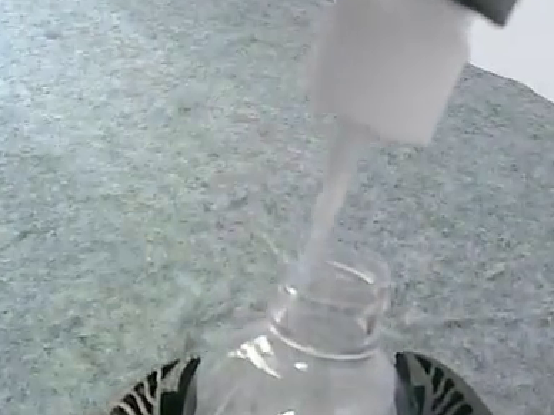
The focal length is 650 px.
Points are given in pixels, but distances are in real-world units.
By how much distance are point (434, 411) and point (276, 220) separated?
24.1cm

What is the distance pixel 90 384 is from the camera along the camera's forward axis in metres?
0.26

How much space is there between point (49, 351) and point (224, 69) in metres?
0.24

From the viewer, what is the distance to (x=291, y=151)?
0.38m

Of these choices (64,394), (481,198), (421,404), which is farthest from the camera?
(481,198)

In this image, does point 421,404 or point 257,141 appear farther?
point 257,141

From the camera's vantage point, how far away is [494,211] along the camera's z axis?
1.147 feet

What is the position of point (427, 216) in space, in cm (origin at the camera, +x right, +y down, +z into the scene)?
(8.1, 0.5, 34.6)

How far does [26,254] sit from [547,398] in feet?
0.81

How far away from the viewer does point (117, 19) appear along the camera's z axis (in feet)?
1.66

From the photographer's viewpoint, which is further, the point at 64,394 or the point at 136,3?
the point at 136,3

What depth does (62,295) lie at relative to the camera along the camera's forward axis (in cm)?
29.9

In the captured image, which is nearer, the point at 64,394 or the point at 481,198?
the point at 64,394

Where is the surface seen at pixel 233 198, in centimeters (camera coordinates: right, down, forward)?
(-2.4, -0.5, 35.2)

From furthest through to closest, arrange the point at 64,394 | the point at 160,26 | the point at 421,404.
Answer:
1. the point at 160,26
2. the point at 64,394
3. the point at 421,404

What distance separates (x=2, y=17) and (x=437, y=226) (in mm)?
368

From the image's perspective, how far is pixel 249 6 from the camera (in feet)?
1.75

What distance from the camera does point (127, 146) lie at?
1.263 ft

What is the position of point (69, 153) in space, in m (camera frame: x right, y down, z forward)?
(-0.119, -0.031, 0.378)

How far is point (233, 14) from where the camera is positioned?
1.703ft

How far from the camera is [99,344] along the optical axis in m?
0.28

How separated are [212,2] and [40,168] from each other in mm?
236

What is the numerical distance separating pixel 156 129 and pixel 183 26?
0.450 ft
